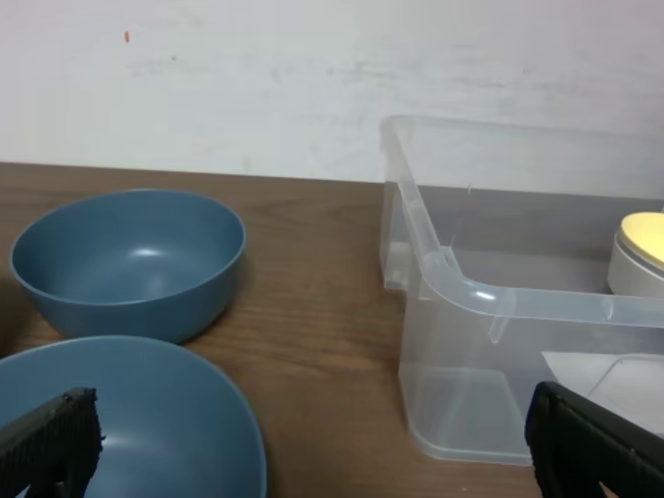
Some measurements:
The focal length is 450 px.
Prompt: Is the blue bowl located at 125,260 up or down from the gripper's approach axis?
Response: In gripper coordinates, the vertical direction toward the blue bowl located at 125,260 is down.

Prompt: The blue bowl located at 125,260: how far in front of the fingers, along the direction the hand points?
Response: Moving straight along its axis, the tool tip reaches the level of the blue bowl located at 125,260 after 28.8 cm.

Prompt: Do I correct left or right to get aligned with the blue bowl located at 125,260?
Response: To bring the tool in line with the blue bowl located at 125,260, nudge it left.

